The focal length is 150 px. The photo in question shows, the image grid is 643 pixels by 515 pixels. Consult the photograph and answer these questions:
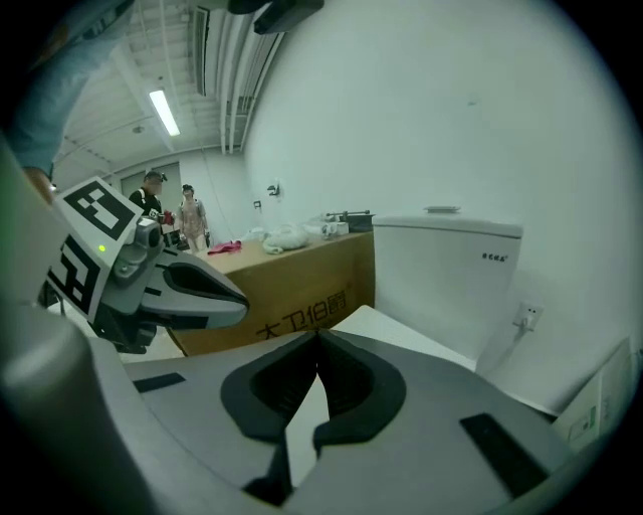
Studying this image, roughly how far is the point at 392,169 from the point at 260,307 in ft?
2.177

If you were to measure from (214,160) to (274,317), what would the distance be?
148.50 inches

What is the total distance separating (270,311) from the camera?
1.363 ft

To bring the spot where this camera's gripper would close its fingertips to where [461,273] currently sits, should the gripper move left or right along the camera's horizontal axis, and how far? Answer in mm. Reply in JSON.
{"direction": "right", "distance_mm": 296}

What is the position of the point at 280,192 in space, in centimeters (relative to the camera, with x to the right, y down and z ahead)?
(-41.2, -66.1, 150.1)

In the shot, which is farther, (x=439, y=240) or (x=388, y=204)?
(x=388, y=204)

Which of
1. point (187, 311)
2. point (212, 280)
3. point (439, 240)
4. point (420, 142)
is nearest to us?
point (187, 311)

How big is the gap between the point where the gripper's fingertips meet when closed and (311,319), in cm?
42.2

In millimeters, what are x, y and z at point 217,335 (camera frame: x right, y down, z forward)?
(-279, 216, 340)

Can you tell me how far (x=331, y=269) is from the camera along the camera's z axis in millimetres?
509

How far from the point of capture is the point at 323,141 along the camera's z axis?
0.775 metres

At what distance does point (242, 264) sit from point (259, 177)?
7.103ft

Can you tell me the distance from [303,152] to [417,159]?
0.820 metres

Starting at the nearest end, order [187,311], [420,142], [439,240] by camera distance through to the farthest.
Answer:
[187,311]
[439,240]
[420,142]

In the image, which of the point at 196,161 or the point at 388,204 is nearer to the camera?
the point at 388,204

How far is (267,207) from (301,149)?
123.5 centimetres

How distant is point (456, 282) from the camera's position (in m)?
0.255

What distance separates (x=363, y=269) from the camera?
0.592m

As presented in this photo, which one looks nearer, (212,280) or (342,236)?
(212,280)

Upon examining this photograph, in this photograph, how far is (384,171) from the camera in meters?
0.545

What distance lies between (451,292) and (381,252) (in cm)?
20.6

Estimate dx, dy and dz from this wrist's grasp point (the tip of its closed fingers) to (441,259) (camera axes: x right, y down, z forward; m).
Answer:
(0.268, -0.046, 0.171)

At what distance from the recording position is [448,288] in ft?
0.888

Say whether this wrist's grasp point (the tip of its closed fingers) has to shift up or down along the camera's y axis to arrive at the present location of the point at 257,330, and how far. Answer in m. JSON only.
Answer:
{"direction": "down", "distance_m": 0.164}

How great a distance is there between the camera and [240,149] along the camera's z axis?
2.743 meters

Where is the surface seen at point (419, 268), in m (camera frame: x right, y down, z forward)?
(0.236, 0.029, 0.325)

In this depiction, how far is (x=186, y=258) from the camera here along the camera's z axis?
0.139 metres
